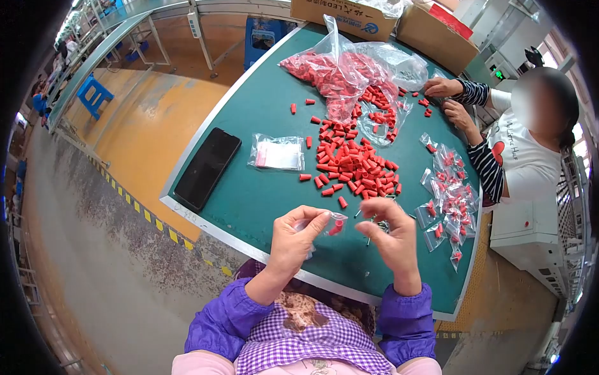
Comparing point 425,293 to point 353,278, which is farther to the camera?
point 353,278

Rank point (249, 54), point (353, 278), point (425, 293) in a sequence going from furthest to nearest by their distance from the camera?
1. point (249, 54)
2. point (353, 278)
3. point (425, 293)

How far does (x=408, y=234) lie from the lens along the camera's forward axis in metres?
0.231

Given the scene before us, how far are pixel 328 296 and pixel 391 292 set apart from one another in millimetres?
140

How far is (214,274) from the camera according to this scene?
1060mm

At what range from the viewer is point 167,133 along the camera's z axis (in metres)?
1.334

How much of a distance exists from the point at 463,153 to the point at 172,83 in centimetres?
225.8

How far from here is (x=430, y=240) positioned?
362mm

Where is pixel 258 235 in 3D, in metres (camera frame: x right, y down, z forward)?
(-0.076, 0.088, 0.348)

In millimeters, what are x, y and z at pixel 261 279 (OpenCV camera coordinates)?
(-56, 135, 263)

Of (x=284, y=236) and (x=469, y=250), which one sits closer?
(x=284, y=236)

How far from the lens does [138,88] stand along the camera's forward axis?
5.004 ft

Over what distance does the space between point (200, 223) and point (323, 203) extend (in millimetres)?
244

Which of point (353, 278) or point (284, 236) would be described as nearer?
point (284, 236)

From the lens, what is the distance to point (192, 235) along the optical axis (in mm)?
1132

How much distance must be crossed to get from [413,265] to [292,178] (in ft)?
0.877

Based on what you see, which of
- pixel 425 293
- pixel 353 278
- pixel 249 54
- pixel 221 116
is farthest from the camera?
pixel 249 54

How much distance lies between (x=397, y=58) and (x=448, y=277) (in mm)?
608

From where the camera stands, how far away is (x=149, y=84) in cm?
149.0

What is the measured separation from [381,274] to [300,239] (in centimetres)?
20.4

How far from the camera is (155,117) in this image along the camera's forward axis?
4.492ft

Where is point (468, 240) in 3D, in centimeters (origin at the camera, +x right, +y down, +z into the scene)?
(46.5, 14.3, 37.3)

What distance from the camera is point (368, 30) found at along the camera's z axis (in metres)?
0.516
